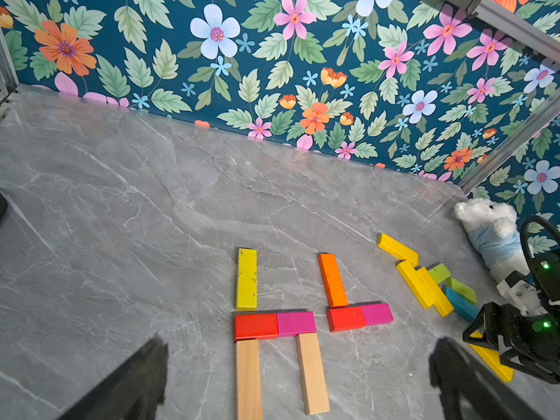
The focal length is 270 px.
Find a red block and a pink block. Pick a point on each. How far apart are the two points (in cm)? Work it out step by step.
Red block: at (258, 326), depth ≈ 38.0 cm
Pink block: at (296, 322), depth ≈ 40.5 cm
Gap in the image plane ≈ 5.2 cm
Depth gap = 40.5 - 38.0 = 2.5 cm
Total distance = sqrt(gap in the image plane^2 + depth gap^2) = sqrt(5.2^2 + 2.5^2) = 5.8 cm
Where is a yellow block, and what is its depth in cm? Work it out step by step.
Pixel: (388, 244)
Opposite edges: (379, 239), (418, 262)
Apparent size = sqrt((418 - 379)^2 + (262 - 239)^2) = 45 px
Physical size ≈ 9.6 cm
Distance from the camera = focal length * physical size / apparent size = 270 * 9.6 / 45 = 57.6 cm
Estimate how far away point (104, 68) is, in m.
0.519
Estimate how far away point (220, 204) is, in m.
0.499
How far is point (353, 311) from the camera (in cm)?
44.9
